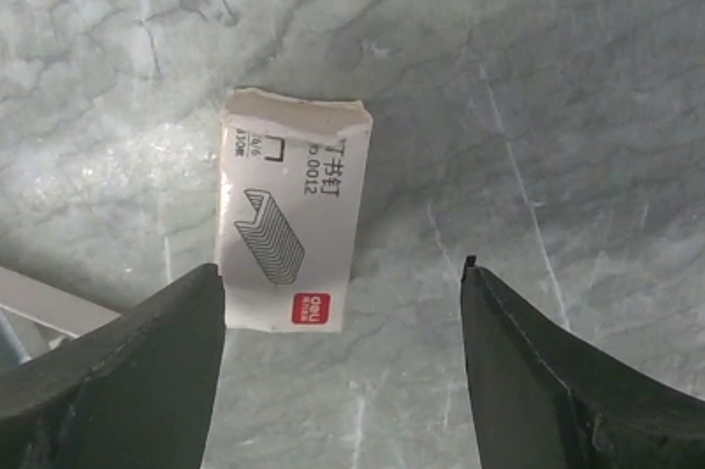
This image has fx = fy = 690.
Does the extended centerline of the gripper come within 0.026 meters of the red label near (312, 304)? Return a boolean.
true
